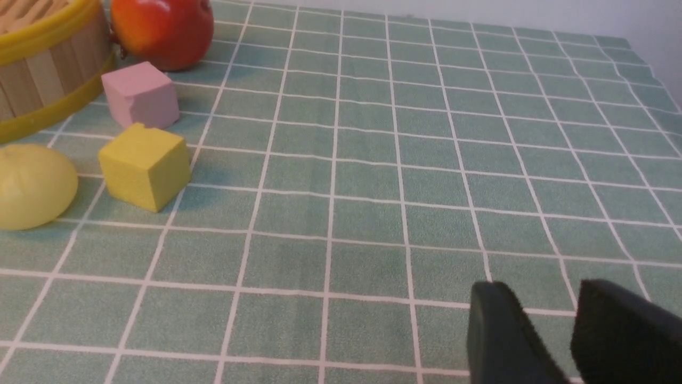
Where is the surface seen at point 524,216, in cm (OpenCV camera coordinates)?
(11.7, 1.1, 32.7)

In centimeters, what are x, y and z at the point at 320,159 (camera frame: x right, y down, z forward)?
(-2.2, -3.0, 35.0)

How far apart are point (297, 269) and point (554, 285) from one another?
0.497 ft

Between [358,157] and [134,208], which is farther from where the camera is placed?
[358,157]

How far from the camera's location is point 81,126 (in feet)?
1.143

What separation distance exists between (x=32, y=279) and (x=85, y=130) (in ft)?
0.428

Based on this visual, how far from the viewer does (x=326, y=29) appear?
50.0 centimetres

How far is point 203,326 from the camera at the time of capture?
245 mm

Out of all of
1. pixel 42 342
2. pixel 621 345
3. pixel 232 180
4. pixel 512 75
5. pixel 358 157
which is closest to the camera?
pixel 621 345

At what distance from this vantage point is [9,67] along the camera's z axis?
0.996ft

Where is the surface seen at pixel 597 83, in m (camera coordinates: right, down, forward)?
(0.240, -0.114, 0.474)

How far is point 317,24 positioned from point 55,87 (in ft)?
0.859

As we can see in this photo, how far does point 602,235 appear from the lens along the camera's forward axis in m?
0.321

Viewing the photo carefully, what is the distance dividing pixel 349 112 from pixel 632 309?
32.0 centimetres

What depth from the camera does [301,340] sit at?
0.244m

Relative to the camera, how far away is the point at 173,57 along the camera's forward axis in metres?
0.388

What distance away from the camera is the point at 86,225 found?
0.933 feet

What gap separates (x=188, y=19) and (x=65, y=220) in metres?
0.179

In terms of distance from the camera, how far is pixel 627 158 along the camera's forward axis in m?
0.387

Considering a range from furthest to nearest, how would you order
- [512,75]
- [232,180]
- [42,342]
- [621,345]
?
[512,75], [232,180], [42,342], [621,345]

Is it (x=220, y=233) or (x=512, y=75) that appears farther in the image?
(x=512, y=75)

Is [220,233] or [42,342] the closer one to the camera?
[42,342]

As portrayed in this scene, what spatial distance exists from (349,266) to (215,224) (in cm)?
8.6
